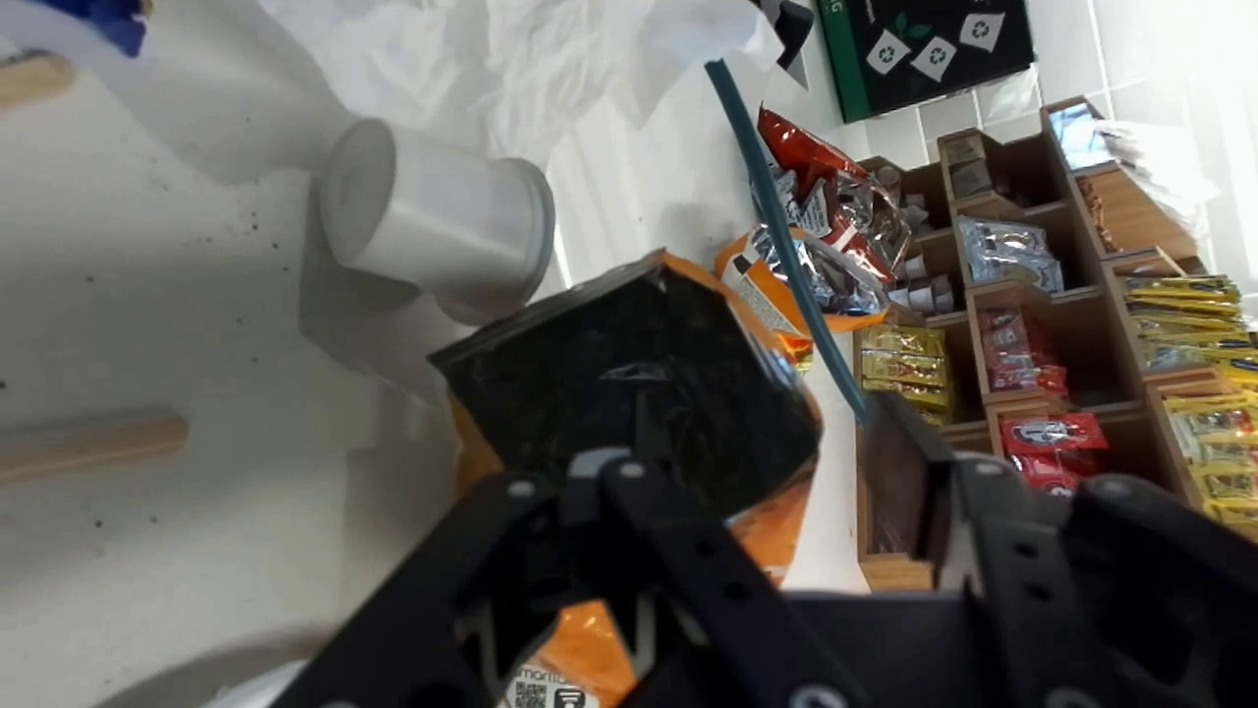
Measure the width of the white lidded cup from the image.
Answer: 35 mm wide.
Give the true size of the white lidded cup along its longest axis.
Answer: My estimate is 59 mm.
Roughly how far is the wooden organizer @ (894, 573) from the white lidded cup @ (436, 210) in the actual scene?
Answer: Looks like 618 mm.
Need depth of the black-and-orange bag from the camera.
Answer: It's about 164 mm away.
